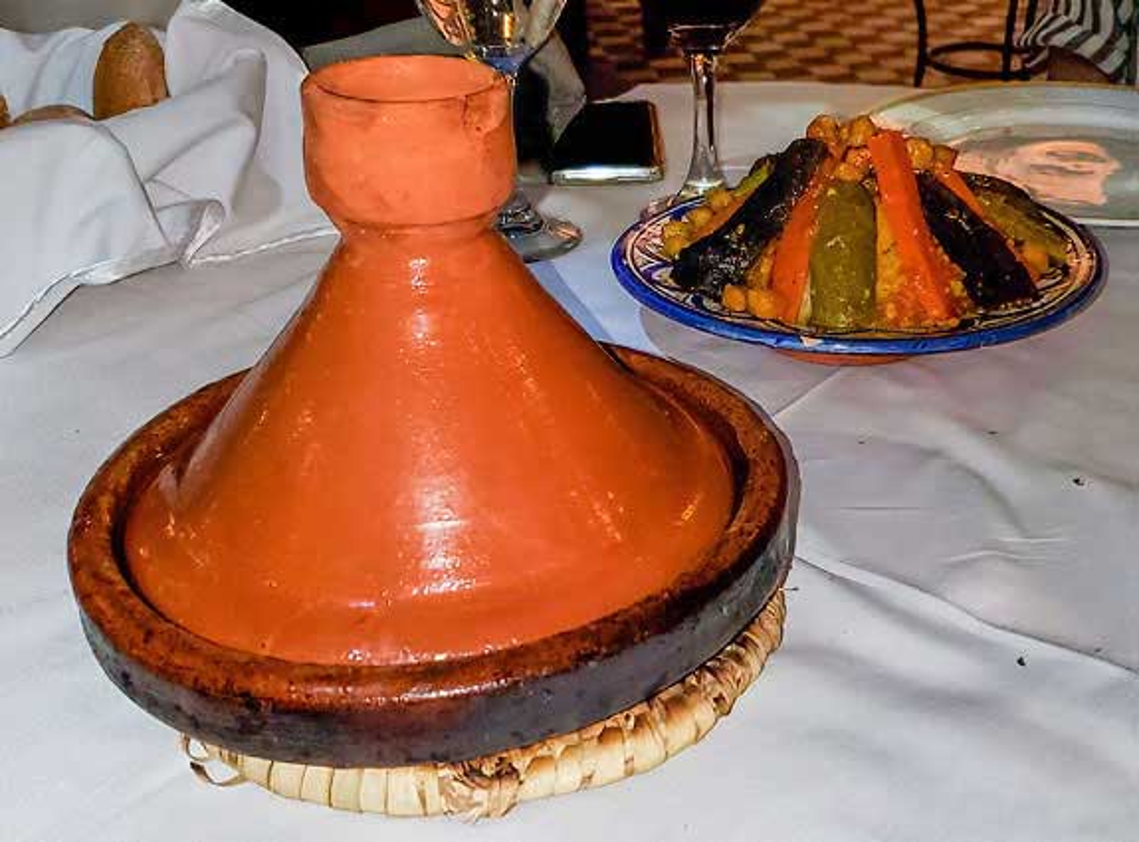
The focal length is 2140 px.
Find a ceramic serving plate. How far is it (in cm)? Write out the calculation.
Position in the image: (852, 347)
Endpoints: (619, 280), (1078, 312)
Apparent size = √((1078 - 619)² + (312 - 280)²) = 460 px
Real size ≈ 24.7 cm
Distance = focal length × real size / apparent size = 2140 × 24.7 / 460 = 114.9 cm
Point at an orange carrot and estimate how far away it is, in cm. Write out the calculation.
Position in the image: (910, 224)
Endpoints: (880, 131), (941, 319)
Apparent size = √((941 - 880)² + (319 - 131)²) = 198 px
Real size ≈ 10.6 cm
Distance = focal length × real size / apparent size = 2140 × 10.6 / 198 = 114.6 cm
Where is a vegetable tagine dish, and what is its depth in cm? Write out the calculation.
Position in the image: (864, 234)
Endpoints: (662, 234), (1066, 238)
Apparent size = √((1066 - 662)² + (238 - 234)²) = 404 px
Real size ≈ 21.9 cm
Distance = focal length × real size / apparent size = 2140 × 21.9 / 404 = 116.0 cm
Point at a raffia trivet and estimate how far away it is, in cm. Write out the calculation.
Position in the image: (527, 763)
Endpoints: (207, 781), (777, 644)
Apparent size = √((777 - 207)² + (781 - 644)²) = 586 px
Real size ≈ 23.2 cm
Distance = focal length × real size / apparent size = 2140 × 23.2 / 586 = 84.7 cm
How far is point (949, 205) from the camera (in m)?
1.171
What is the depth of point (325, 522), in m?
0.825
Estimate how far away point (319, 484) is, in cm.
82.8
